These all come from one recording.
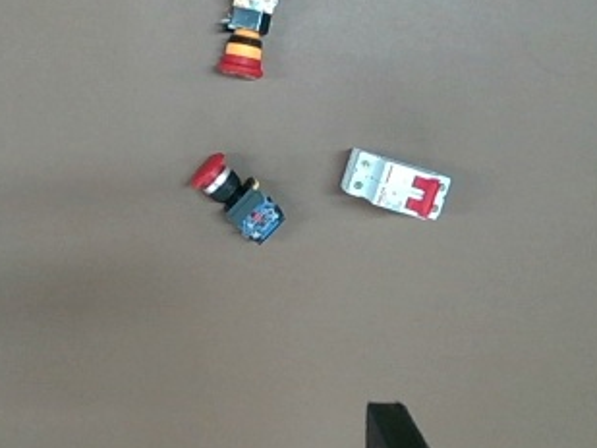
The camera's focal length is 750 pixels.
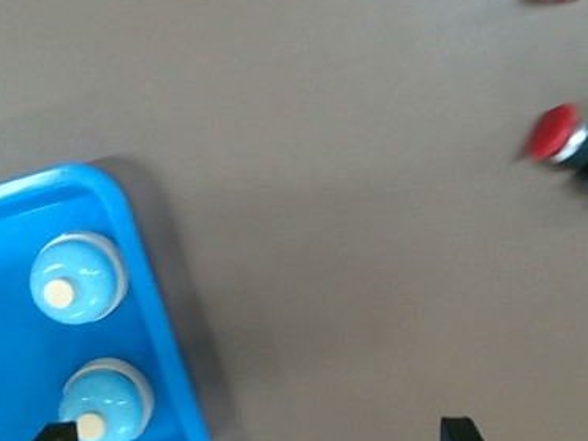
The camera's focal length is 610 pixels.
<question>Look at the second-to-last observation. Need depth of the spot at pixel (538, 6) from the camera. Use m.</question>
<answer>Roughly 0.642m</answer>
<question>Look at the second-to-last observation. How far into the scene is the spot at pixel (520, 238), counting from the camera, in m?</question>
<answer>Roughly 0.682m</answer>
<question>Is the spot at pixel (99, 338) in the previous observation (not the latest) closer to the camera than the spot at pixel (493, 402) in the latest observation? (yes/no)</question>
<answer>No</answer>
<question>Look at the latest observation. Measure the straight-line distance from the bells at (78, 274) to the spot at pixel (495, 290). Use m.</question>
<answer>Roughly 0.280m</answer>
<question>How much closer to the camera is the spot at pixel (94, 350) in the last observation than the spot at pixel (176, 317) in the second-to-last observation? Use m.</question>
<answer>0.211m</answer>
